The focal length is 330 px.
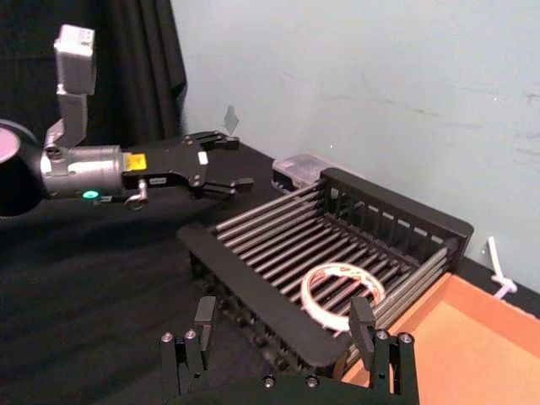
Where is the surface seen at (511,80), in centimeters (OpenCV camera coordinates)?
(26.9, -14.2, 36.9)

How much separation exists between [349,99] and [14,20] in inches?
33.90

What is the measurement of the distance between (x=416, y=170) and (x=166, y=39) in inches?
31.47

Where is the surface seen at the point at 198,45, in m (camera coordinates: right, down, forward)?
(-0.194, -0.428, 0.875)

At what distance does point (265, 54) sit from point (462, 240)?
52.7 centimetres

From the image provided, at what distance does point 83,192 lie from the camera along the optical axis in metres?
0.37

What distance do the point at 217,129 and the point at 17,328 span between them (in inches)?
26.96

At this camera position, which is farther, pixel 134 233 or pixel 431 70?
pixel 134 233

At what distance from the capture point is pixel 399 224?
1.487 feet

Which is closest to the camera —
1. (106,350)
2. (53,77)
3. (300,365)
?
(300,365)

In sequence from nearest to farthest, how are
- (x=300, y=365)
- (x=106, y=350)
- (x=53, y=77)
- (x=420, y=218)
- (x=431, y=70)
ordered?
(x=300, y=365) → (x=106, y=350) → (x=420, y=218) → (x=431, y=70) → (x=53, y=77)

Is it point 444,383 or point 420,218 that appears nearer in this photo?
point 444,383

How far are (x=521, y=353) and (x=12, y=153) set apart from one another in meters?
0.55

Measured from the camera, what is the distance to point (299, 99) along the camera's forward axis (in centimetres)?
64.5

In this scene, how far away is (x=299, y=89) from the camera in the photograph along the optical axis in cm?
63.7

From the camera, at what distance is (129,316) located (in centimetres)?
37.2

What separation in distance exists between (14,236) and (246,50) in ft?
1.85

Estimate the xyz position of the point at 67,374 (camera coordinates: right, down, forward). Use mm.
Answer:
(-194, 159, 313)

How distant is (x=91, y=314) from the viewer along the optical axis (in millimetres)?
376

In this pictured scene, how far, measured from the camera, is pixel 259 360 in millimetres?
325

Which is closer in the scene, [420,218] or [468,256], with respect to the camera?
[420,218]

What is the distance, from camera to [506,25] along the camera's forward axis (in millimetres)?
358

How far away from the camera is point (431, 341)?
1.127 ft
